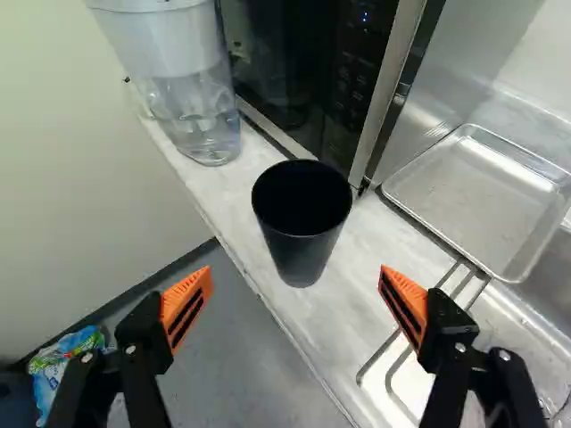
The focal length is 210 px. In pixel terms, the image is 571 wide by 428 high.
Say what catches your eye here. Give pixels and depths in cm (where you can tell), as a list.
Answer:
- black cup (302, 234)
- counter (335, 331): 28.1 cm

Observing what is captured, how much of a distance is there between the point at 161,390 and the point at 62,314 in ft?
1.91

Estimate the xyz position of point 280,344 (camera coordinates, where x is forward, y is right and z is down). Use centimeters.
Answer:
(103.9, -6.4, 59.1)

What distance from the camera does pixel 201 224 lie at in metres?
1.12

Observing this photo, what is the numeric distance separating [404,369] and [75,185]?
92.8cm

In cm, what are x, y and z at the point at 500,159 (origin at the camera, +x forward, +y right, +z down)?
(44.6, 44.0, -13.7)

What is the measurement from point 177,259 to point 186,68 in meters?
1.14

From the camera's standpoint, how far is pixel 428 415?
7.8cm

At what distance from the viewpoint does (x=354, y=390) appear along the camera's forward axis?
0.811ft

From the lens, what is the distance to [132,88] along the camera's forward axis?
0.55 meters

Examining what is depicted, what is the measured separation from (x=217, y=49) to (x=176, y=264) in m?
1.19

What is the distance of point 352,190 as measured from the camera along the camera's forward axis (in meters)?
0.33

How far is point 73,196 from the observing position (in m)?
0.65

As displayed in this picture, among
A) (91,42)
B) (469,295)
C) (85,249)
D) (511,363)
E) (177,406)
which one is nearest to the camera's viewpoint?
(511,363)

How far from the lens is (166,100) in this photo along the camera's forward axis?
0.33 m

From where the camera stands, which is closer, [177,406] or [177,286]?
[177,286]

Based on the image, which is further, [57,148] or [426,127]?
[57,148]

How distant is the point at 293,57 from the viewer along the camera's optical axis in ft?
0.91
